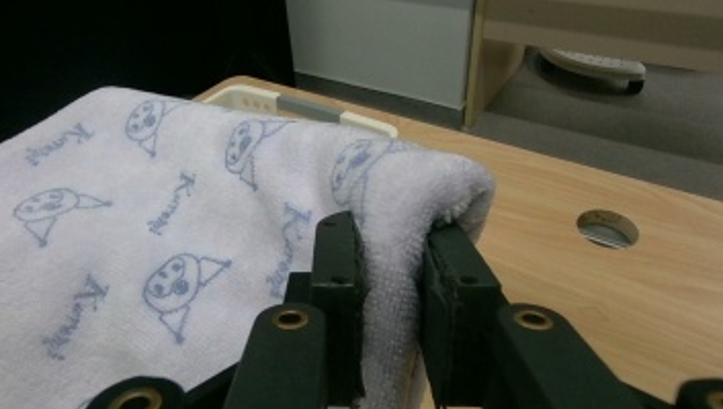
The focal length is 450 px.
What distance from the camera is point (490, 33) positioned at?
138.1 cm

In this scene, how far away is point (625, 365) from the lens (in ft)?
0.98

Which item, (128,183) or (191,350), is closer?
(191,350)

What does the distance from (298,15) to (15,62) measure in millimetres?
977

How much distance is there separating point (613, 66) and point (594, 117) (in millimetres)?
230

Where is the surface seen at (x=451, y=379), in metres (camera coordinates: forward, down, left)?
(0.077, 0.031, -0.016)

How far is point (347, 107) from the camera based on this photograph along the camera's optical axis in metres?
0.56

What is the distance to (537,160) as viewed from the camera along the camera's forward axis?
0.48 metres

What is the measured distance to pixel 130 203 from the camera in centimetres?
15.6

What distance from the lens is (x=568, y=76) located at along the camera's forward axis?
1.81m

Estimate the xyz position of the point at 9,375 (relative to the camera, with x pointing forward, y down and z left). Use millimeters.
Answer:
(117, 47, 97)

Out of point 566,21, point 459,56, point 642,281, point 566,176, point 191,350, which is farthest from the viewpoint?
point 459,56

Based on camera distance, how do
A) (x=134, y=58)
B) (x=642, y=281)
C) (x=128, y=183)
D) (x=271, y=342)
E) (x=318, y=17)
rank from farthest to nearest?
(x=318, y=17) → (x=134, y=58) → (x=642, y=281) → (x=128, y=183) → (x=271, y=342)

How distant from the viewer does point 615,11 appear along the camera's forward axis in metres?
1.19

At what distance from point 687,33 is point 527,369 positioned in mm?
1415

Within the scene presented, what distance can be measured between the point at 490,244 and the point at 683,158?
1326 millimetres

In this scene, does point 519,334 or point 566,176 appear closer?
point 519,334

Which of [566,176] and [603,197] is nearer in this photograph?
[603,197]

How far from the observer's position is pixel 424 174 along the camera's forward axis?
3.86 inches

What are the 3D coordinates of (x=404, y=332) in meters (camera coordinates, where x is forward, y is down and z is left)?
(0.088, 0.025, -0.008)

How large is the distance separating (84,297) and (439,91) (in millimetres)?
1538

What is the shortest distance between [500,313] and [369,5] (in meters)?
1.58

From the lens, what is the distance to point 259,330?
2.61 inches
